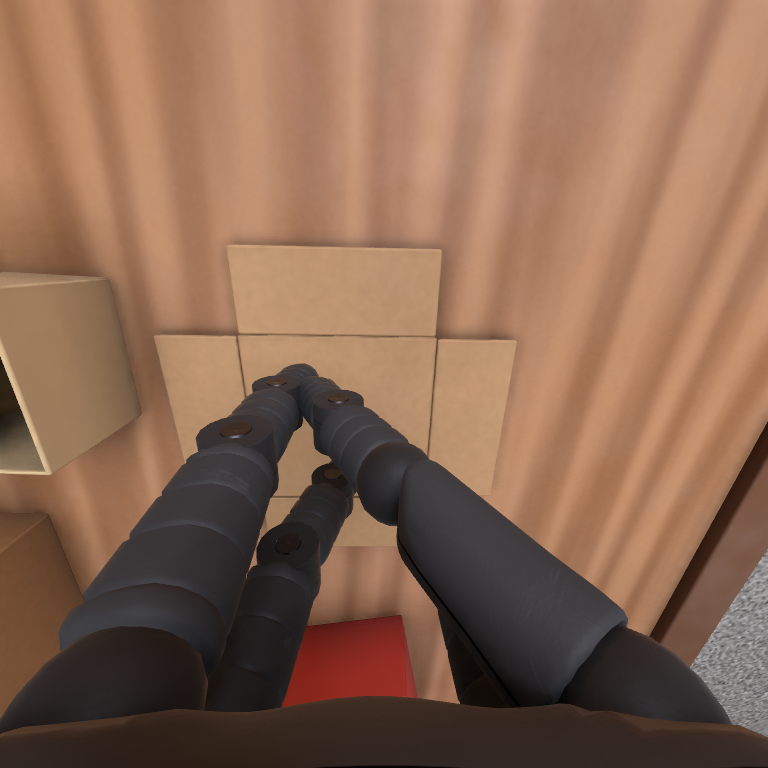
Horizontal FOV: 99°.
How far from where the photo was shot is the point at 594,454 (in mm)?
215

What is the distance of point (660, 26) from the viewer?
0.14 metres

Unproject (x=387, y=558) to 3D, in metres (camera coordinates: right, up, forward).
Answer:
(0.003, -0.133, 0.246)

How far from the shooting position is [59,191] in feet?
0.51

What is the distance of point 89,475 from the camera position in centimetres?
21.3

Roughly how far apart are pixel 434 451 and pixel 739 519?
0.22 metres

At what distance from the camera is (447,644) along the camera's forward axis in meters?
0.08

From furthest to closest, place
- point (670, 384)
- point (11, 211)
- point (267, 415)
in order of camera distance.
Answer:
point (670, 384) > point (11, 211) > point (267, 415)

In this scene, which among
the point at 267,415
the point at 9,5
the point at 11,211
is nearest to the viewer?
the point at 267,415

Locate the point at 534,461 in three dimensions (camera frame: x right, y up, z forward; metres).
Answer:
(0.101, -0.052, 0.216)

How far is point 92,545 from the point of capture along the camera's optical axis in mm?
235

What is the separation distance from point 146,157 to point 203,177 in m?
0.03

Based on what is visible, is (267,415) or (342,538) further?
(342,538)

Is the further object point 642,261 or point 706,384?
point 706,384

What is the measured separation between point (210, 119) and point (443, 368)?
0.16m

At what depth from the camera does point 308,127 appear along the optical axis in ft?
0.48

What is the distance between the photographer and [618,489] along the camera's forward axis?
0.742 feet

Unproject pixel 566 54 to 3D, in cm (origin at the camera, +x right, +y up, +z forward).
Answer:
(7.9, 14.2, 13.9)

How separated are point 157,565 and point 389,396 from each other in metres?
0.15

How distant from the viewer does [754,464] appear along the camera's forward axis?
21.4 cm

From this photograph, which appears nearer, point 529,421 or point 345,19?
point 345,19

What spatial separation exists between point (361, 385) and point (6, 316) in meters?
0.15

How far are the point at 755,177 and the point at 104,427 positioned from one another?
351mm
